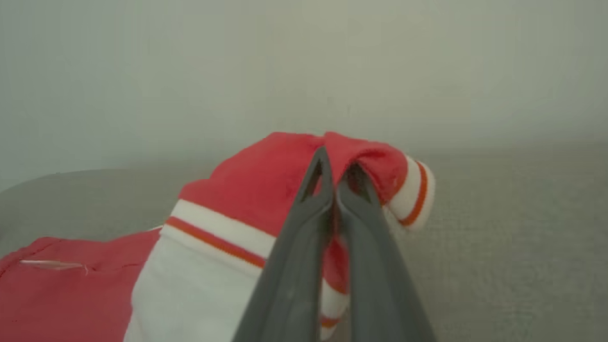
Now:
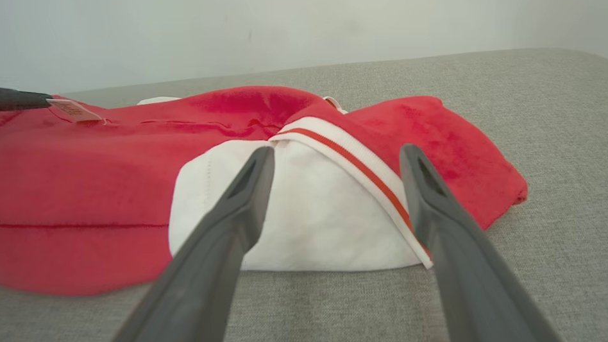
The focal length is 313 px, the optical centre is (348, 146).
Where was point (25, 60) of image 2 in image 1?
[112, 123]
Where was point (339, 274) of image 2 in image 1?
out of view
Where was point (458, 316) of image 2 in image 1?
on the gripper
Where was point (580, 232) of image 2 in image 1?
out of view
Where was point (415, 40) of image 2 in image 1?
[522, 91]
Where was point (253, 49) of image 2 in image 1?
[327, 108]
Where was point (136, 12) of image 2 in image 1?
[209, 77]
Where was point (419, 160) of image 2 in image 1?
moved
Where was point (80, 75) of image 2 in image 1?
[161, 136]
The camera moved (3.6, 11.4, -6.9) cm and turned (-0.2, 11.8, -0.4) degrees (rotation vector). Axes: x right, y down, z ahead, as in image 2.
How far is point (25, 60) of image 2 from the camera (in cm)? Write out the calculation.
Match in image 1: (112, 123)
Lens distortion: too large to triangulate
Estimated depth ≈ 57.4 cm
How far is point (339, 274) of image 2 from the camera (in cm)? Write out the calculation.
Match in image 1: out of view, so can't triangulate
Estimated depth ≈ 16.5 cm
